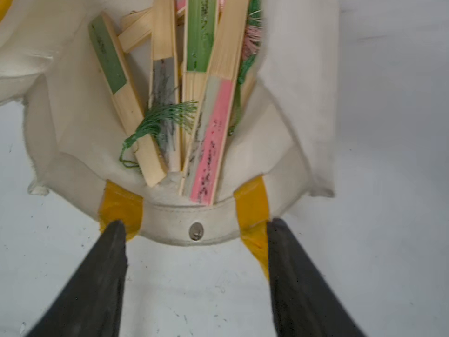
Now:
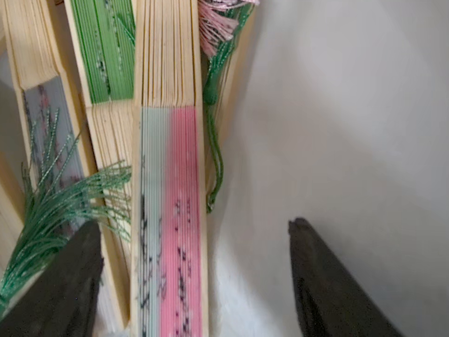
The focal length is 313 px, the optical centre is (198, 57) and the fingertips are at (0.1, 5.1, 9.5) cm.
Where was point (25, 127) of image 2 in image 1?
[151, 77]
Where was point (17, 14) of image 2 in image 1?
[159, 26]
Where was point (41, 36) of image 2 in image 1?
[168, 37]
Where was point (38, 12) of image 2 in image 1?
[169, 27]
